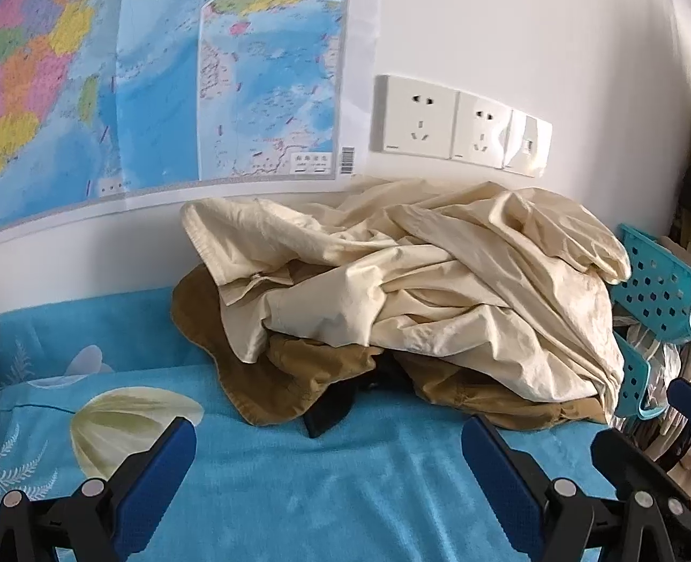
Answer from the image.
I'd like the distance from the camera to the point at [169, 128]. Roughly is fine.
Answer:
It's roughly 24 centimetres from the lens.
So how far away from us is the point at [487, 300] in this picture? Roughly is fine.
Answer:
24 centimetres from the camera.
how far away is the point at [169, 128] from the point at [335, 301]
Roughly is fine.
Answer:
They're about 22 centimetres apart.
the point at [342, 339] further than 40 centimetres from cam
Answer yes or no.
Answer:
No.
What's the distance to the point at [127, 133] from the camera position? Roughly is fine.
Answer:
Close to 24 centimetres.
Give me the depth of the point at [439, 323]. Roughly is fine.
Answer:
The point at [439, 323] sits about 23 centimetres away.
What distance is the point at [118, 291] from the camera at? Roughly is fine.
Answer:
31 centimetres, roughly.
